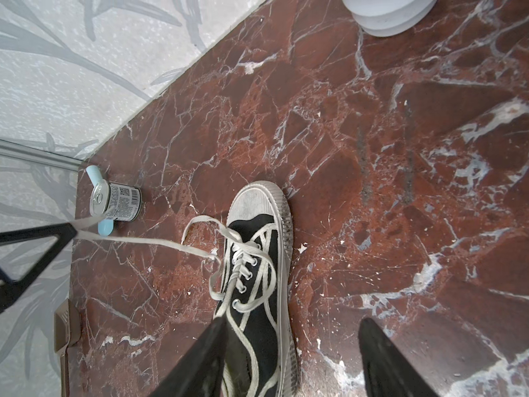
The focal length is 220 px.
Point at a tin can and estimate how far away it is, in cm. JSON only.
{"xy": [116, 200], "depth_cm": 44.1}
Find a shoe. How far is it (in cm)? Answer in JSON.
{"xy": [261, 363], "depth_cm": 21.3}
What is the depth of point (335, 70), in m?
0.295
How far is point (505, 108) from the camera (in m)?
0.203
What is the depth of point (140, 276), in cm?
44.3
